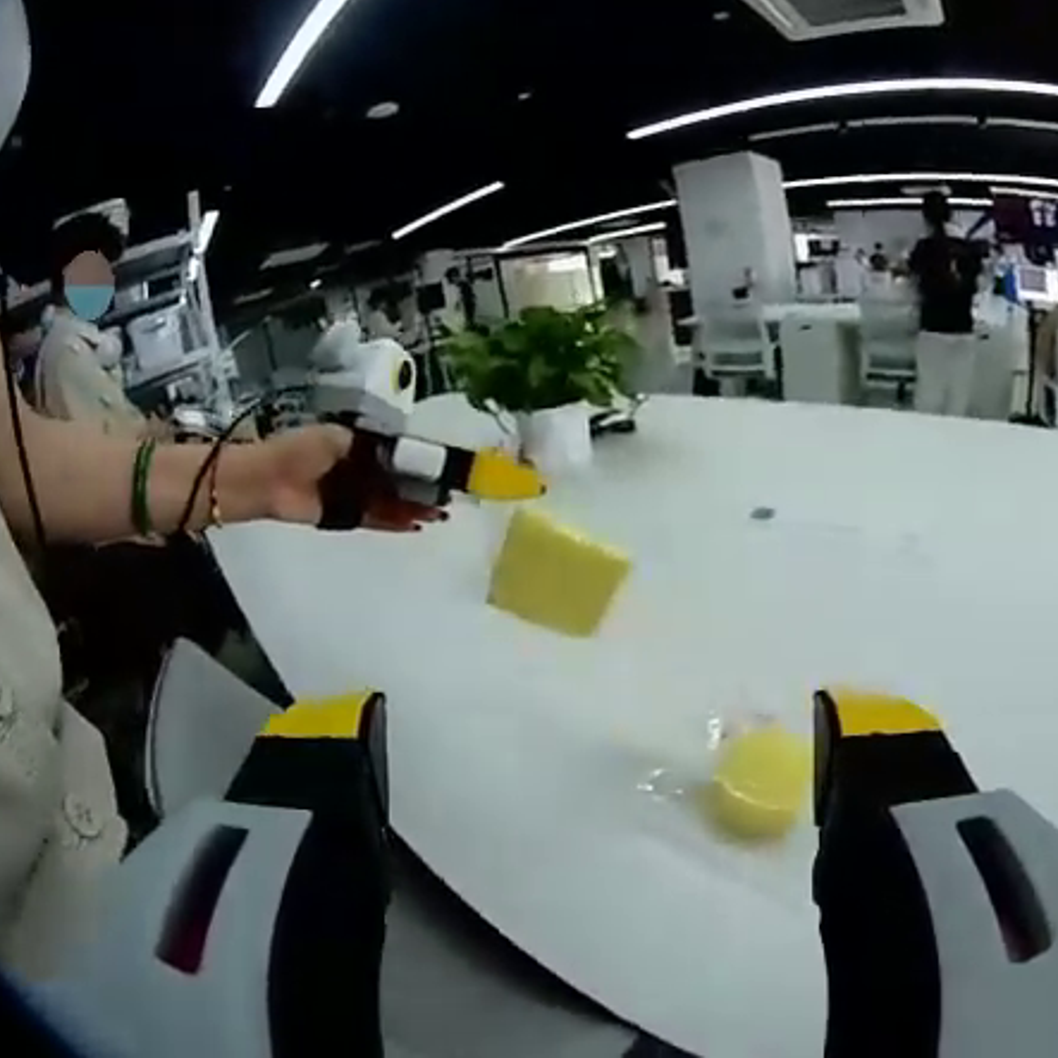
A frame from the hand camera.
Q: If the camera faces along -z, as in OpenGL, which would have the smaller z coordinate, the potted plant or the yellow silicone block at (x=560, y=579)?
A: The potted plant
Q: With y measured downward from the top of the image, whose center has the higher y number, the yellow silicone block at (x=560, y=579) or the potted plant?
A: The yellow silicone block
